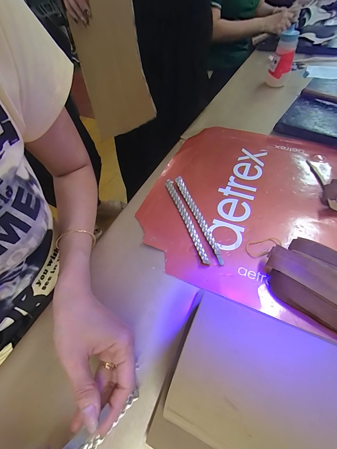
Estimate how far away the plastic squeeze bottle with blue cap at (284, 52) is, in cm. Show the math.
Endpoints: (294, 25), (272, 87)
Actual size ≈ 19.4 cm
Size in pixels = √((294 − 272)² + (87 − 25)²) = 66 px
Focal length ≈ 210 px
Distance from the camera = focal length × actual size / size in pixels = 210 × 19.4 / 66 = 61.7 cm
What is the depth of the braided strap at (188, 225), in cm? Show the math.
Endpoints: (167, 180), (208, 265)
Actual size ≈ 16.4 cm
Size in pixels = √((208 − 167)² + (265 − 180)²) = 94 px
Distance from the camera = focal length × actual size / size in pixels = 210 × 16.4 / 94 = 36.6 cm
